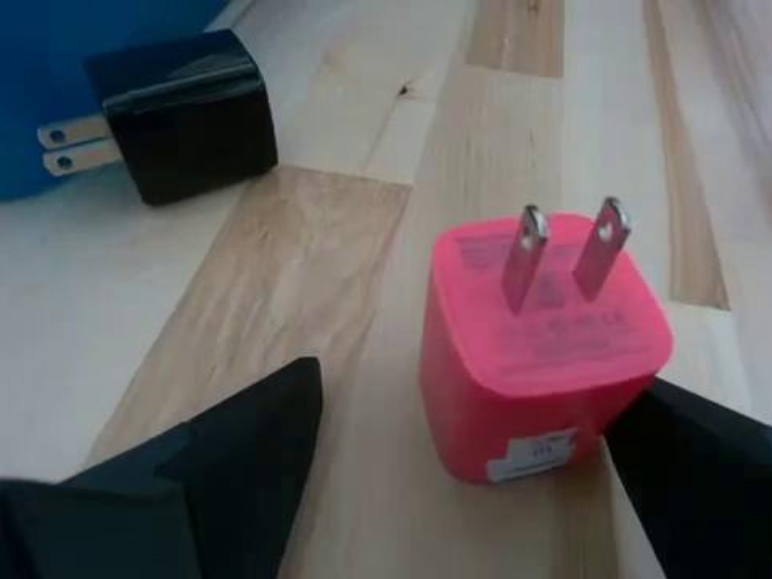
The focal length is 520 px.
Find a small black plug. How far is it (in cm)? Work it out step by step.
Pixel: (185, 118)
Edge pixels: (49, 147), (267, 99)
Span in pixels = sqrt((267 - 49)**2 + (147 - 99)**2) = 223 px
Physical span ~ 5.6 cm
Distance = focal length * physical span / span in pixels = 520 * 5.6 / 223 = 13.1 cm
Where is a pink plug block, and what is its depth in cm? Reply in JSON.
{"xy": [542, 348], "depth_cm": 7.3}
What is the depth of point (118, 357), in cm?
10.7
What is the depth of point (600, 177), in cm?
14.8
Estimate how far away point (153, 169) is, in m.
0.13
